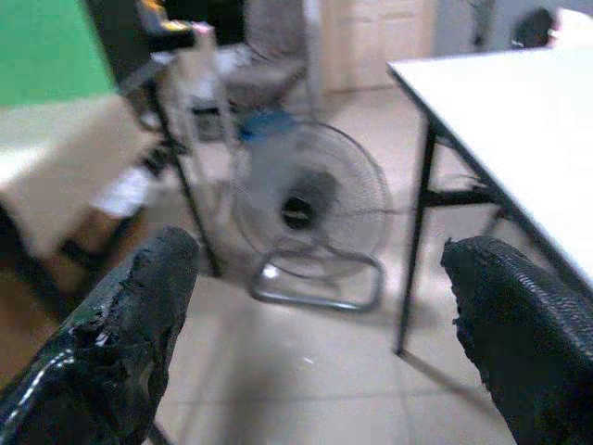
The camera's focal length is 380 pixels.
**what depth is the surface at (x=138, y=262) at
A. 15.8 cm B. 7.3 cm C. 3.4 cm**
B

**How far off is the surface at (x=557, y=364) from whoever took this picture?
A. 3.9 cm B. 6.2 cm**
B

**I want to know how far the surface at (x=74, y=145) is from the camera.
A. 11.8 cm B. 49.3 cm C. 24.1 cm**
B

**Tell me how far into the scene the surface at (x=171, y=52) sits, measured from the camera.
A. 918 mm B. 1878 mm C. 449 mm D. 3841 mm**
A

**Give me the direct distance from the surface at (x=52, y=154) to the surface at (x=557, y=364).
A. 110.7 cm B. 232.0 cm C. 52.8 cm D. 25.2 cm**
C

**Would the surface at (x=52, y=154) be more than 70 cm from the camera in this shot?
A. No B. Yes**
A

